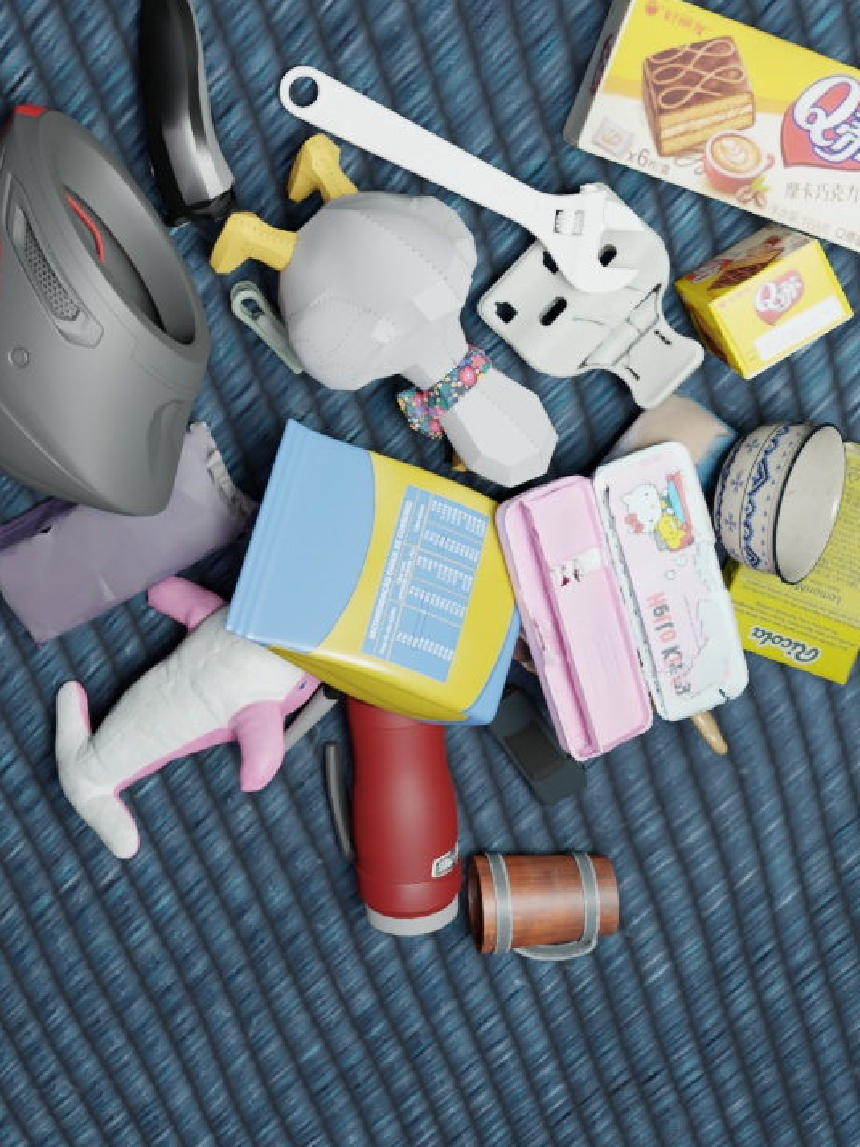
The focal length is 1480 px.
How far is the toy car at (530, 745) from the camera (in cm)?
118.2
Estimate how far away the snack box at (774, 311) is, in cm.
102.2
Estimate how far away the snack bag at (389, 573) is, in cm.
102.8
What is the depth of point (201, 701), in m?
1.058
